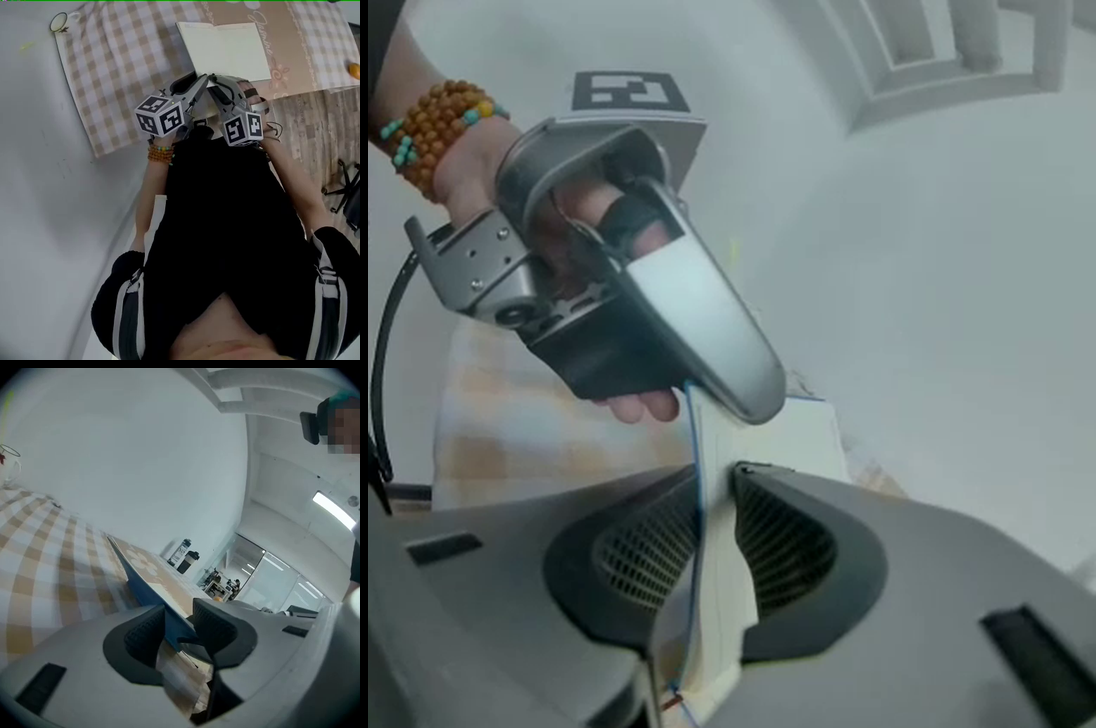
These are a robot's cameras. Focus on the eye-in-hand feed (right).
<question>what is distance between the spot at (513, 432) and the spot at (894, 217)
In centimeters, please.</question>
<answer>73.3 centimeters.</answer>
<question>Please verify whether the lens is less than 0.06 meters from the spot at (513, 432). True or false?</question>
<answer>False.</answer>
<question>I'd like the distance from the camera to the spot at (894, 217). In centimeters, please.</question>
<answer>49.0 centimeters.</answer>
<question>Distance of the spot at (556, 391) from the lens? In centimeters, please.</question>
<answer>19.5 centimeters.</answer>
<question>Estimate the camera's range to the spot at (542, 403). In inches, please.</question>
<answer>7.0 inches.</answer>
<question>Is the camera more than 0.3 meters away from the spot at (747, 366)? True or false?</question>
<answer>False.</answer>
